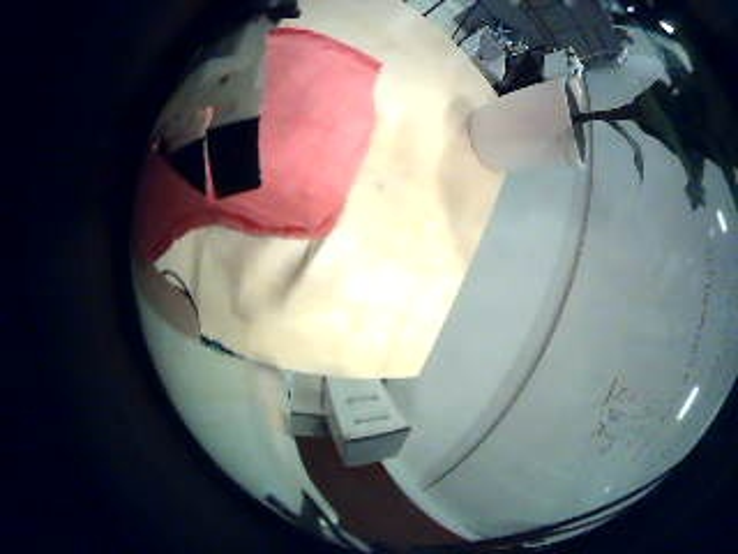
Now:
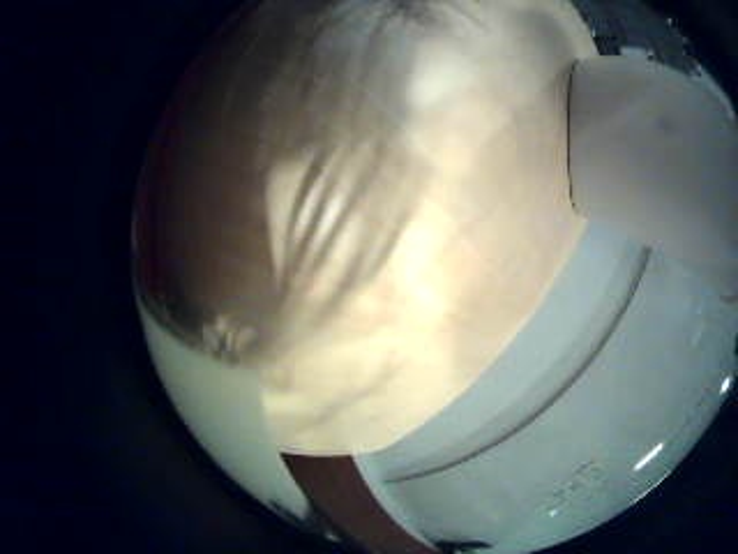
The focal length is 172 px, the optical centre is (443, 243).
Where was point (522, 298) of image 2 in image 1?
[472, 203]
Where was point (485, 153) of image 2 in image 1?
[442, 150]
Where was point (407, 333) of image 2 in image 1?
[431, 195]
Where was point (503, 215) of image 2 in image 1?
[451, 165]
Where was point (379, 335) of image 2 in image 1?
[424, 192]
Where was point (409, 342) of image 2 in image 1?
[432, 200]
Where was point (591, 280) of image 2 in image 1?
[549, 234]
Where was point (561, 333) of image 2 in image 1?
[538, 277]
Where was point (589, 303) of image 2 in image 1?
[552, 250]
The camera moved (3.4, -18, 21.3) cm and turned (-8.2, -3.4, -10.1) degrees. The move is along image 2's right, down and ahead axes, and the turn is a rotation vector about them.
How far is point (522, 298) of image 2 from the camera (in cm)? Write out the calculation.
In image 1: (472, 203)
Lens distortion: small
With the camera's turn undone = (472, 203) rotated by (8.2, 3.4, 10.1) degrees = (493, 182)
Disparity in y = 182 − 298 = -116 px
Pixels from centre = 182 − 243 = -61 px
Depth = (focal length × move down − pixels from centre × move ahead) ÷ disparity = (172 × (-18) − (-61) × 21.3) ÷ (-116) = (-3096 − (-1299.3)) ÷ (-116) = -1796.7 ÷ (-116) = 15.5 cm
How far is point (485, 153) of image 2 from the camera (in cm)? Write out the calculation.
In image 1: (442, 150)
Lens distortion: too large to triangulate
Depth by eye ≈ 6.5 cm
